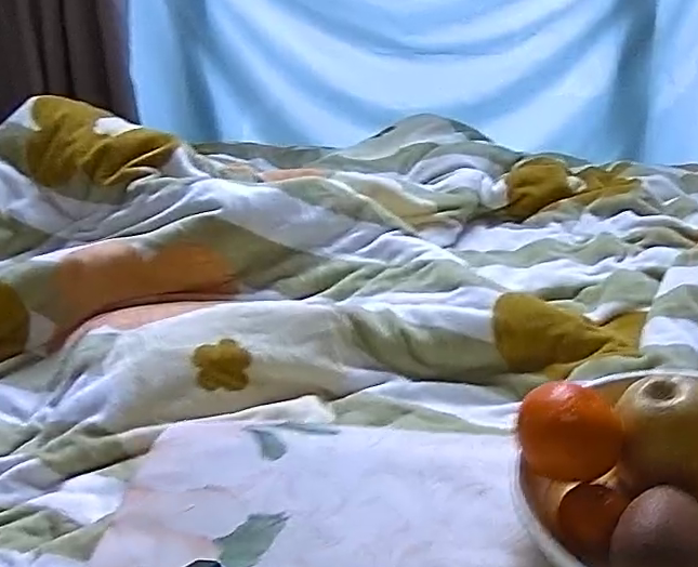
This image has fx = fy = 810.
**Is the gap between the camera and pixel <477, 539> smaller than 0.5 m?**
Yes.

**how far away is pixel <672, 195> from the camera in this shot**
About 1.199 m from the camera.

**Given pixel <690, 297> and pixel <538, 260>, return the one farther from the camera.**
Probably pixel <538, 260>.

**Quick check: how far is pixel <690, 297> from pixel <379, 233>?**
Somewhere around 0.415 m.

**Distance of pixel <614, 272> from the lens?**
Its depth is about 1.010 m.

